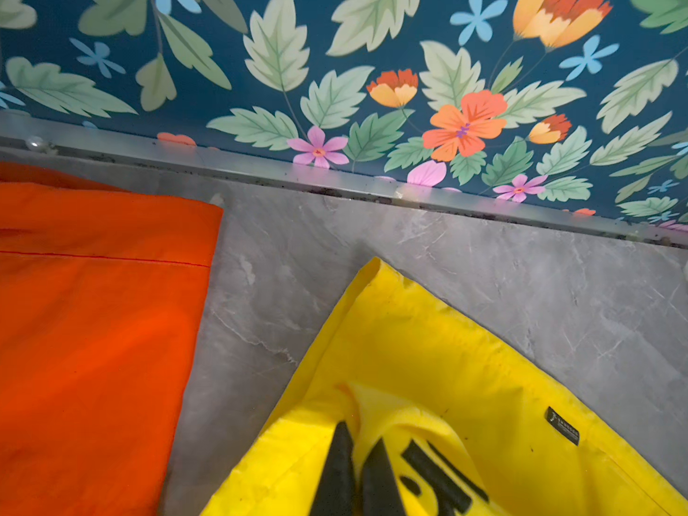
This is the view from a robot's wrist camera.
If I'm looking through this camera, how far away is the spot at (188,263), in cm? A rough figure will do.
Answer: ~24cm.
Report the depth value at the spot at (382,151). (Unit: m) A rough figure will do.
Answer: ~0.31m.
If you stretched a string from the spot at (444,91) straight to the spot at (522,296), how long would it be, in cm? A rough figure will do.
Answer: ~22cm.
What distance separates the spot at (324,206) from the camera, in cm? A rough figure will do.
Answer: ~31cm.
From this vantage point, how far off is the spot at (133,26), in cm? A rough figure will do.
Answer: ~21cm.
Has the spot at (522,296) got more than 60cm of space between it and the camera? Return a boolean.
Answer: False
